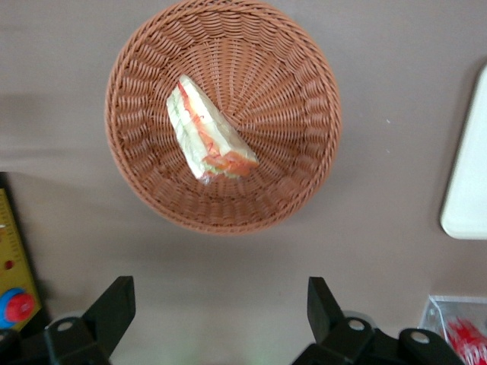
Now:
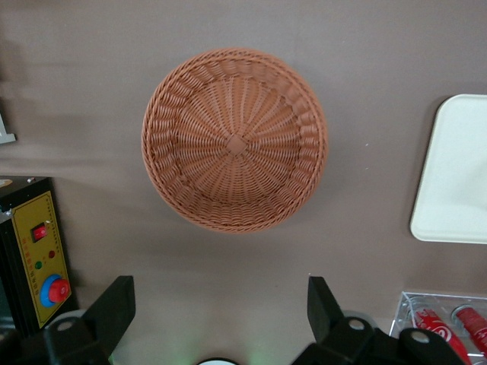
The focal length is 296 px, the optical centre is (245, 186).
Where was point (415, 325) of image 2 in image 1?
[447, 339]
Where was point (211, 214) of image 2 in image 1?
[198, 213]
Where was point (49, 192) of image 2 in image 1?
[1, 190]
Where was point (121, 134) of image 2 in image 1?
[84, 117]
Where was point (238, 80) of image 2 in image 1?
[225, 42]
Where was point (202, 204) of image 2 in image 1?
[186, 201]
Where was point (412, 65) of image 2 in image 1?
[450, 14]
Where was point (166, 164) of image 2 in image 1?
[139, 152]
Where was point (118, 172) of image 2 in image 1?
[84, 163]
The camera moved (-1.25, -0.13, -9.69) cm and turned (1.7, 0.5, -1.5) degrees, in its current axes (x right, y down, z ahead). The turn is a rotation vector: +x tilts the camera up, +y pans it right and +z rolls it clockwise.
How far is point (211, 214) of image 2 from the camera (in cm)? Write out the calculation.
In image 1: (198, 213)
Lens distortion: small
Corrected for the turn = (198, 213) rotated by (-1.7, -0.5, 1.5) degrees = (194, 221)
Disparity in x = 194 − 211 = -17 px
Pixels from centre = 194 − 245 = -51 px
Depth = (focal length × move right − pixels from centre × move ahead) ÷ disparity = (296 × (-1.25) − (-51) × (-9.69)) ÷ (-17) = (-370 − 494.19) ÷ (-17) = -864.19 ÷ (-17) = 50.8 cm
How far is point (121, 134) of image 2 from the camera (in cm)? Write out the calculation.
In image 1: (84, 117)
Lens distortion: small
Corrected for the turn = (84, 117) rotated by (-1.7, -0.5, 1.5) degrees = (83, 122)
Disparity in x = 83 − 121 = -38 px
Pixels from centre = 83 − 245 = -162 px
Depth = (focal length × move right − pixels from centre × move ahead) ÷ disparity = (296 × (-1.25) − (-162) × (-9.69)) ÷ (-38) = (-370 − 1569.78) ÷ (-38) = -1939.78 ÷ (-38) = 51.0 cm
